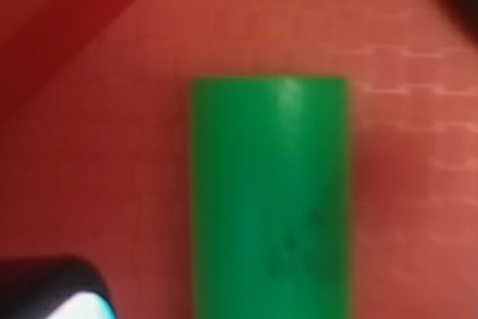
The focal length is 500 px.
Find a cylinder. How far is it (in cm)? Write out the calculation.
Location: (269, 137)
Opposite edges: (193, 267), (347, 265)
Span in the image = sqrt((347 - 193)**2 + (267 - 265)**2) = 154 px
True span ~ 2.5 cm
Distance = focal length * true span / span in the image = 500 * 2.5 / 154 = 8.1 cm
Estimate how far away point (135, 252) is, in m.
0.098
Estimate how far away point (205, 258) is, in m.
0.080
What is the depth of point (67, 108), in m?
0.096
